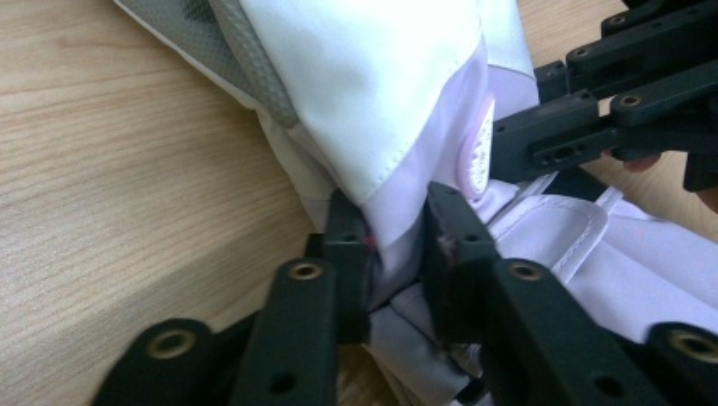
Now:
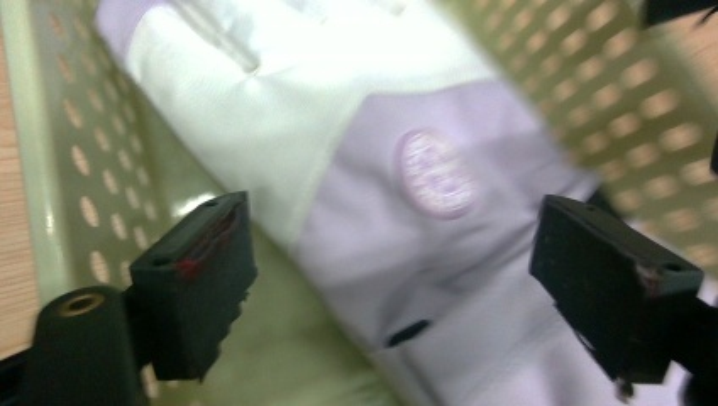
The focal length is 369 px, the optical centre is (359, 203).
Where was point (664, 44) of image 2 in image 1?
out of view
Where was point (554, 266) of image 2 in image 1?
on the gripper
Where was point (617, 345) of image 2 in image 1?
on the gripper
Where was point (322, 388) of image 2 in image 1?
out of view
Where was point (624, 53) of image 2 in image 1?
out of view
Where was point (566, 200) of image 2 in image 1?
on the gripper
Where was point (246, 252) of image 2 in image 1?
on the gripper
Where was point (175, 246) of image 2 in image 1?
on the gripper
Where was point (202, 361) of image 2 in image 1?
on the gripper
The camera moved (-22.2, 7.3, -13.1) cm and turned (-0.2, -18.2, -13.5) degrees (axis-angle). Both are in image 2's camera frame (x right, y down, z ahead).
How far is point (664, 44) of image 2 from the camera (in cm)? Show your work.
Same point in image 1: out of view, so can't triangulate
Depth ≈ 13.8 cm
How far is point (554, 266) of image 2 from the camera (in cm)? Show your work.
Same point in image 1: it moves with the camera, so can't triangulate
Depth ≈ 8.6 cm
